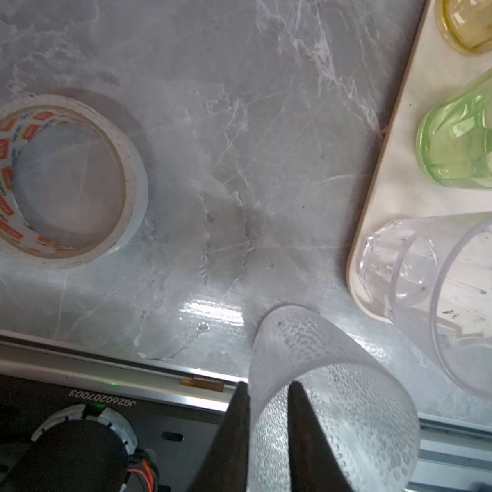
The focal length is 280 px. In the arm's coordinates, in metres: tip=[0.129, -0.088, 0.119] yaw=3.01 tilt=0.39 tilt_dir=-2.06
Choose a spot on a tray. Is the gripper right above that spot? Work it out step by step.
Tray: at (392, 187)
Going straight down, the gripper lands at: (245, 298)
Offset right in the image ≈ 0.110 m
Offset up in the image ≈ 0.076 m
Image right, in the arm's axes = (cos(yaw), sin(yaw)) = (cos(3.01), sin(3.01)) = (-0.991, 0.131)
Image up, in the arm's axes = (-sin(yaw), cos(yaw)) = (-0.131, -0.991)
Move = offset right · image right + offset up · image up = 0.110 · (-0.991, 0.131) + 0.076 · (-0.131, -0.991) = (-0.119, -0.061) m
New position = tip + move = (0.129, -0.088) + (-0.119, -0.061) = (0.010, -0.149) m
Distance to move = √((-0.119)² + (-0.061)²) = 0.134 m
Lined up (within 0.02 m)? 0.134 ≥ 0.02, so no
